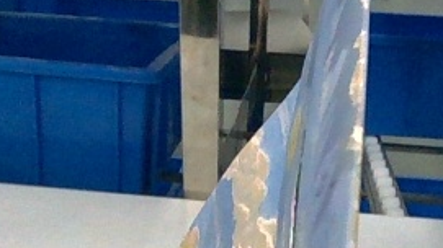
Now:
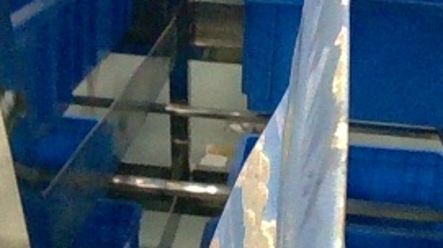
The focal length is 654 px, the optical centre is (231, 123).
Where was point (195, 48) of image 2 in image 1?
[268, 91]
